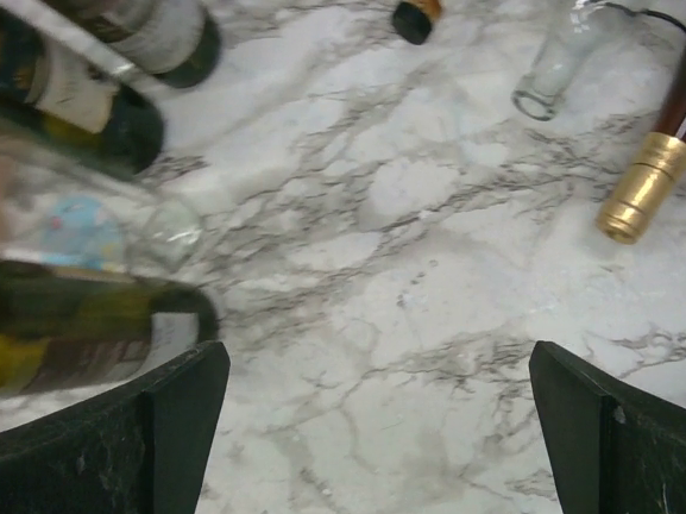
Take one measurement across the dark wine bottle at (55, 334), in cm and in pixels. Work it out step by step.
True size ~ 6.6 cm
Edges: (55, 268), (55, 389)
Size in pixels = 389 - 268 = 121 px
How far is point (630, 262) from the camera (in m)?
0.35
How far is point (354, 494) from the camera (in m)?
0.38
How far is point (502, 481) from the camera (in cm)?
35.6
